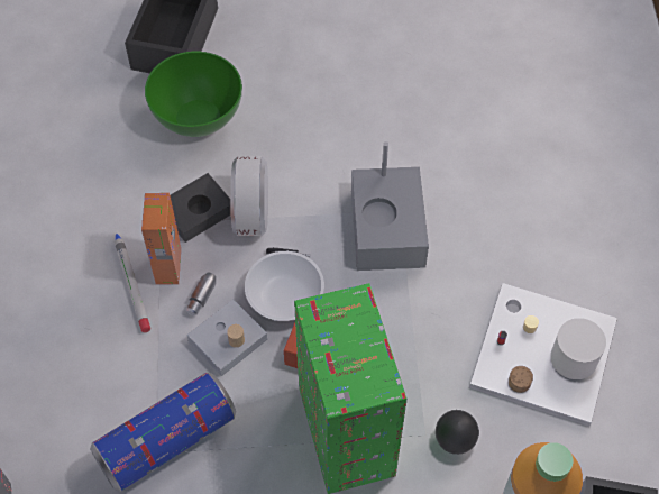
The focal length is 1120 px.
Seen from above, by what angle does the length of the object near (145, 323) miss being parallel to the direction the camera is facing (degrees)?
20°
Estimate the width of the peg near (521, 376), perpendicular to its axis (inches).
1 inch
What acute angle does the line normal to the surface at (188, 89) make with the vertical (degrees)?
50°
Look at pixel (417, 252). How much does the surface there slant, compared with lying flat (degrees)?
88°
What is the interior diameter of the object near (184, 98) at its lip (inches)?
4 inches
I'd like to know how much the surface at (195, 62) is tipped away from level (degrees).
75°
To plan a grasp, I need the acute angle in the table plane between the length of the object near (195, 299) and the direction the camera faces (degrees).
23°
